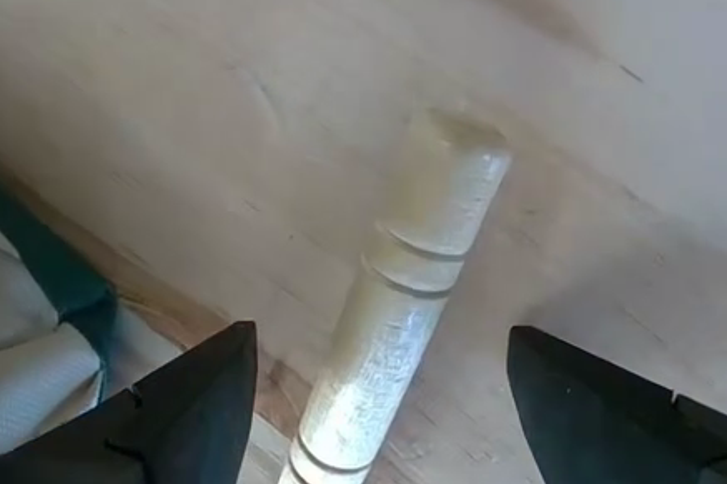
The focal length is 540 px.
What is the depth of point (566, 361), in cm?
8.7
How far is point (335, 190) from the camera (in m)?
0.118
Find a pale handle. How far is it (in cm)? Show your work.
Position in the image: (395, 333)
Edge pixels: (335, 332), (415, 369)
Size in the image = sqrt((415 - 335)**2 + (369 - 332)**2) = 88 px
True size ~ 1.7 cm
Distance from the camera = focal length * true size / size in the image = 540 * 1.7 / 88 = 10.4 cm
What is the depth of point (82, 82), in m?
0.134
